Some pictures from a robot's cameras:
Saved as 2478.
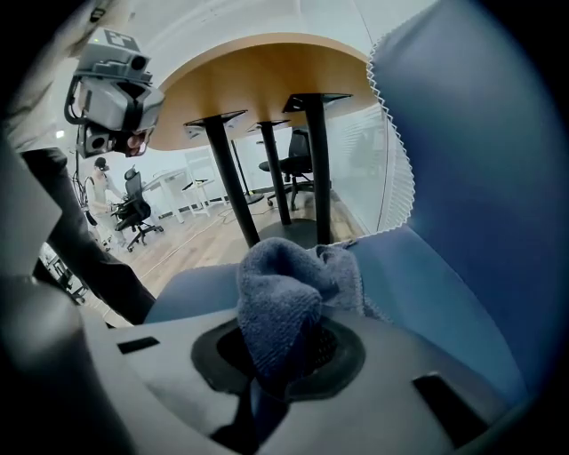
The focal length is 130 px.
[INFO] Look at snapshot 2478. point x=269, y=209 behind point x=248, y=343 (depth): 144 cm
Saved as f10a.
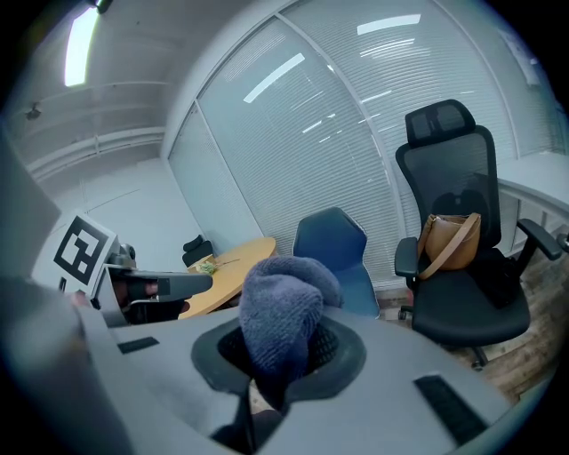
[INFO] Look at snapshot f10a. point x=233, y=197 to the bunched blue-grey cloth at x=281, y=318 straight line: 126 cm
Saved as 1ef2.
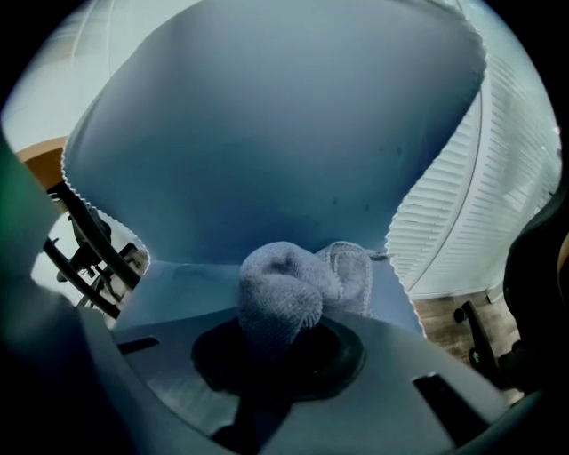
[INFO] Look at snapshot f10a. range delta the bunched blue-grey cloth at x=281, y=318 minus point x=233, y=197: -111 cm
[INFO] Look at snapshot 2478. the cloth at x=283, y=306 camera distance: 7 cm
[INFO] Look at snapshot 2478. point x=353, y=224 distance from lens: 93 cm
